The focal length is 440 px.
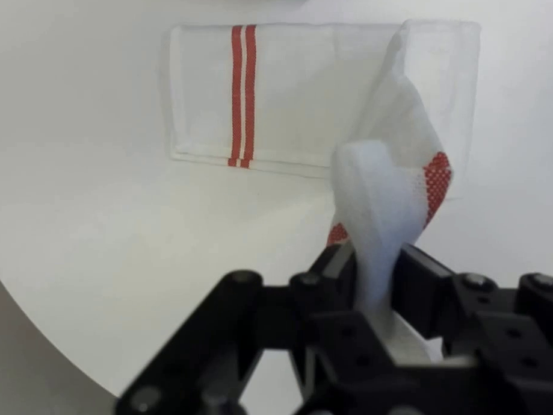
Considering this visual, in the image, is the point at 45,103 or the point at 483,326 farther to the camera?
the point at 45,103

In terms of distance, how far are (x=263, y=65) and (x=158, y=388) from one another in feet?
1.294

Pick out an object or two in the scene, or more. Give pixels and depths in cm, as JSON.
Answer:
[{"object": "round white table", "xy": [81, 203], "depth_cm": 54.4}]

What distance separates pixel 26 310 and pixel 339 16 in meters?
0.538

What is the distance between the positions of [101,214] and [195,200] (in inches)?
5.10

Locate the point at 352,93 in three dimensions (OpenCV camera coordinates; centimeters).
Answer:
(7.1, -10.7, 41.3)

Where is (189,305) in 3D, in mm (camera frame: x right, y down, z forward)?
(-100, 112, 510)

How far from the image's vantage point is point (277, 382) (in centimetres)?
48.6

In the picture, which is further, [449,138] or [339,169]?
[449,138]

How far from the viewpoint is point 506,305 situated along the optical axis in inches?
4.45

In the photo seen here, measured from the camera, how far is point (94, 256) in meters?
0.548

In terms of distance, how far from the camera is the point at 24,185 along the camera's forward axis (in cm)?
57.0

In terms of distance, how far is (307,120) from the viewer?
0.429 metres

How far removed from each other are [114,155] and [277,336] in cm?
44.6

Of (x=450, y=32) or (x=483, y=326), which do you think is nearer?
(x=483, y=326)

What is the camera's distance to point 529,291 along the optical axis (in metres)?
0.118

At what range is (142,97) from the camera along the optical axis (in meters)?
0.494

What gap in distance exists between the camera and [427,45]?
0.384m
